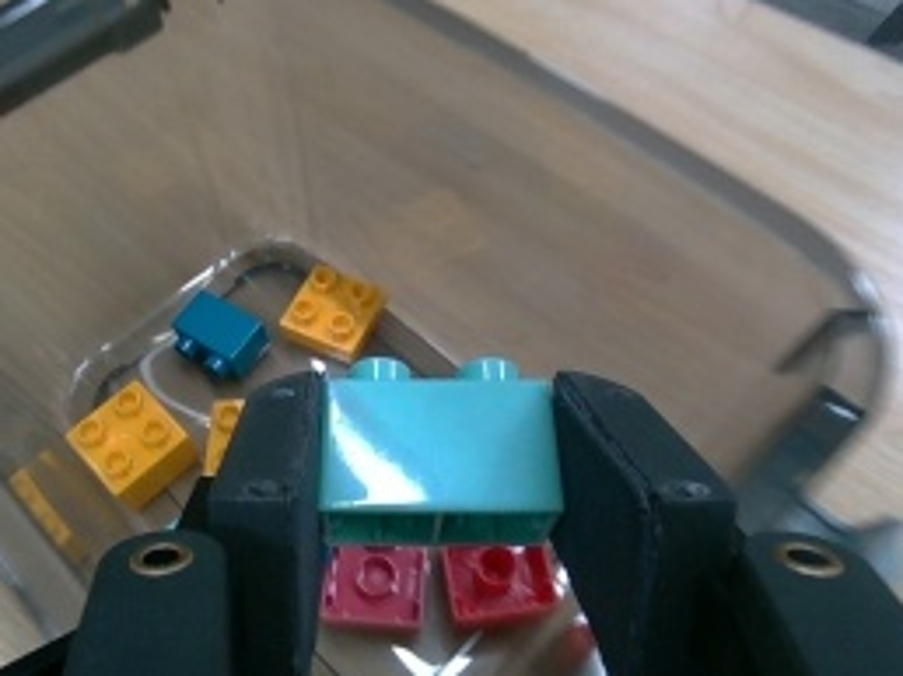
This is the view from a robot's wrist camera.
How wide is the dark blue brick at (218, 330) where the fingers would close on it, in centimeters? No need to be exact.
4 centimeters.

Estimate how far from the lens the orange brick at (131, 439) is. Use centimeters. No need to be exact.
26 centimeters.

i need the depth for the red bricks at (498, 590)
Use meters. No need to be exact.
0.23 meters.

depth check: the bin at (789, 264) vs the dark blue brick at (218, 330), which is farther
The dark blue brick.

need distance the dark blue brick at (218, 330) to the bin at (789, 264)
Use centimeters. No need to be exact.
20 centimeters.

